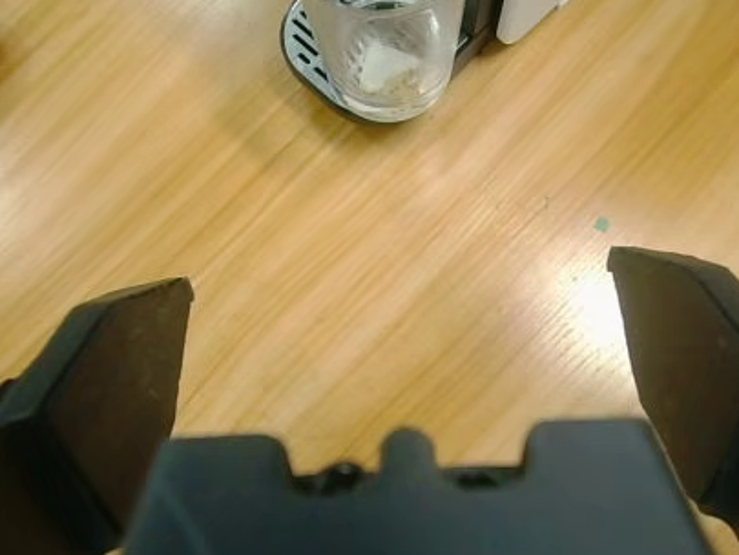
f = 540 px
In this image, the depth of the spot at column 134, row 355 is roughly 0.10 meters.
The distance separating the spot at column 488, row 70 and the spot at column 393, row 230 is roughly 0.11 meters.
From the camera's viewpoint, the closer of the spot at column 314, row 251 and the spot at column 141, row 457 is the spot at column 141, row 457.
